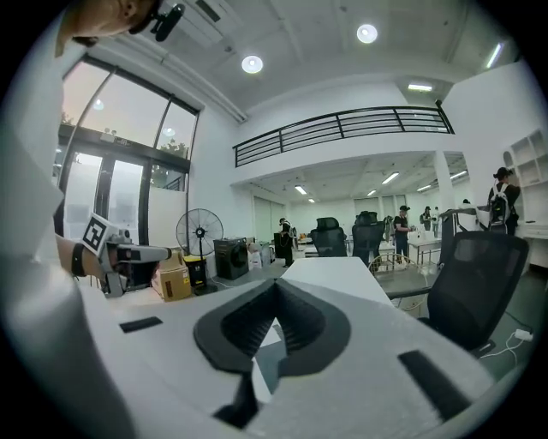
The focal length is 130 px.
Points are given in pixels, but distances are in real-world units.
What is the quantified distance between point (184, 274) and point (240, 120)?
4928 mm

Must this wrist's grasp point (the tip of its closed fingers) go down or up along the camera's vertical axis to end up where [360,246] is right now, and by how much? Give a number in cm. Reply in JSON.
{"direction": "down", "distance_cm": 35.3}

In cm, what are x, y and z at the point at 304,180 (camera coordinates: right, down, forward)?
(99.3, -118.8, 424.3)

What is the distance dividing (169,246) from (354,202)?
7336mm

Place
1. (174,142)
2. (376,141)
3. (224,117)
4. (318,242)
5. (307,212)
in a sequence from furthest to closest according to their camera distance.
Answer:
(307,212) → (224,117) → (174,142) → (376,141) → (318,242)

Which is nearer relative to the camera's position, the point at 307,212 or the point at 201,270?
the point at 201,270

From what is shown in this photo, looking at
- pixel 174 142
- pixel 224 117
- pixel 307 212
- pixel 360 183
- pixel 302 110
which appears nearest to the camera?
pixel 174 142

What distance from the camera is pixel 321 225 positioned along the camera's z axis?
1.672m

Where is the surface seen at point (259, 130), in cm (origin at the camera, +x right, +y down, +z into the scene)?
(-48.3, -266.4, 362.0)

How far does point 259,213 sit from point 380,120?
497.0cm

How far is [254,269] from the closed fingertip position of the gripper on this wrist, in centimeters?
349.6

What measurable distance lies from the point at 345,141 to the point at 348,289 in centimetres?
289.4

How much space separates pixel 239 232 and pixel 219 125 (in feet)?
11.307

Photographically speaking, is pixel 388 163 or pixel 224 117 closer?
pixel 388 163

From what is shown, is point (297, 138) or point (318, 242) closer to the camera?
point (318, 242)

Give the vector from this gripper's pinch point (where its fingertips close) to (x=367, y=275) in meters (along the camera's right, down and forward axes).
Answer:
(0.589, 0.326, 0.558)

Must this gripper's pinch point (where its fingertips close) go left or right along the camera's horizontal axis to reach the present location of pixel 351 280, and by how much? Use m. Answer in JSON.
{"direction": "right", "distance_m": 0.459}

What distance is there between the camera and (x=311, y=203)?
21.815ft

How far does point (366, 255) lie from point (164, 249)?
6.296ft

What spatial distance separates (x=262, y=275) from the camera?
2.877m

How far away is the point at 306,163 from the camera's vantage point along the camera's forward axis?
9.037 feet

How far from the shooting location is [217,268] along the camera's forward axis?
8.589 ft

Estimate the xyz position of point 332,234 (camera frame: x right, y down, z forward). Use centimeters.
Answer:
(77.7, 25.9, 164.7)

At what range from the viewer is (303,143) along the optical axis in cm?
297.9

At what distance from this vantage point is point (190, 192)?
2.704 m

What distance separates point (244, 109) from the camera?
12.449ft

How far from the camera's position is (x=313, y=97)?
112.71 inches
